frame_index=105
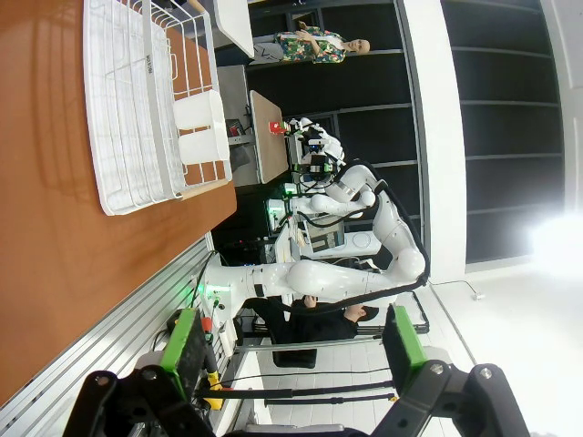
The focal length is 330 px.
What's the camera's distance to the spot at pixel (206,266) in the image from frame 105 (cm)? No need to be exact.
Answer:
108 cm
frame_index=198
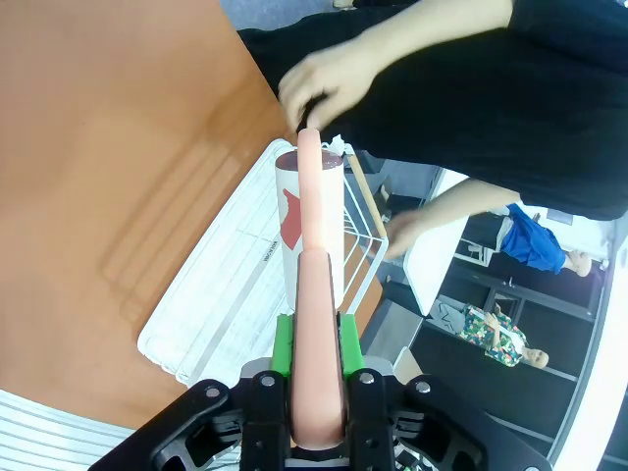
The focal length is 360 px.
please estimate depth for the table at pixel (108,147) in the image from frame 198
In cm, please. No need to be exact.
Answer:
37 cm
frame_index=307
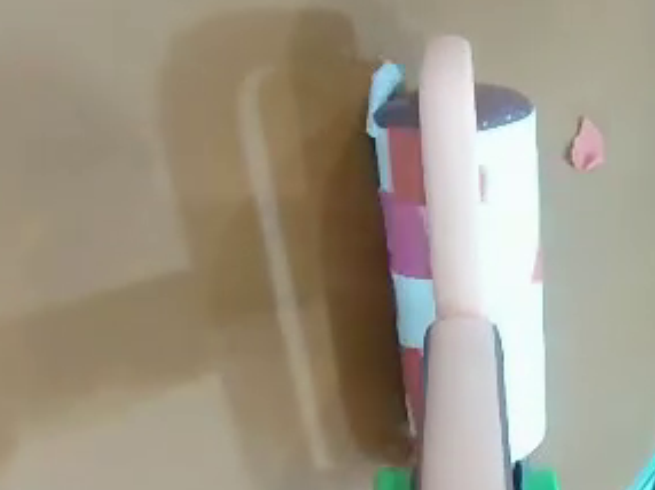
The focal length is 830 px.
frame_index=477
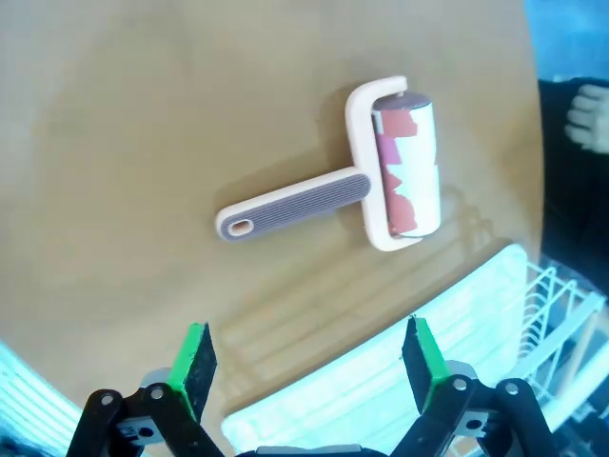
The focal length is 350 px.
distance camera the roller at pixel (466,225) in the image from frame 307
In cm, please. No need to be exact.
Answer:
16 cm
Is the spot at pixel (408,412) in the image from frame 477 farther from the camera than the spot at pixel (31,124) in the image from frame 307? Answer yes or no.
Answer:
yes
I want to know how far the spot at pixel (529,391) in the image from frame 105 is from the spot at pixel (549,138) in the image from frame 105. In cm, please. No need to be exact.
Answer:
378 cm
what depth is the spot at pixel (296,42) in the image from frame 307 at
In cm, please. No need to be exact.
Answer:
20 cm
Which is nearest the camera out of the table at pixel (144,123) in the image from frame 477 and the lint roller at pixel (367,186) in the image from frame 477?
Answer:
the table
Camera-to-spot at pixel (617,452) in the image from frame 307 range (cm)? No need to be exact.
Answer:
39 cm
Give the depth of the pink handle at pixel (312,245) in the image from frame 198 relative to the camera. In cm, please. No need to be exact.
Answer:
17 cm
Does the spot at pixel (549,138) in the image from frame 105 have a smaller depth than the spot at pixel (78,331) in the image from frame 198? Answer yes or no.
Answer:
no
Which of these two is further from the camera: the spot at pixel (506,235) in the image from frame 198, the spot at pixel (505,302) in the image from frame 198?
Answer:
the spot at pixel (505,302) in the image from frame 198
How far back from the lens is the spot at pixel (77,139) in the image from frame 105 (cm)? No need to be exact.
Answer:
42 cm
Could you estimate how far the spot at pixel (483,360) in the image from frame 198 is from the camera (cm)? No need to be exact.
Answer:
390 cm
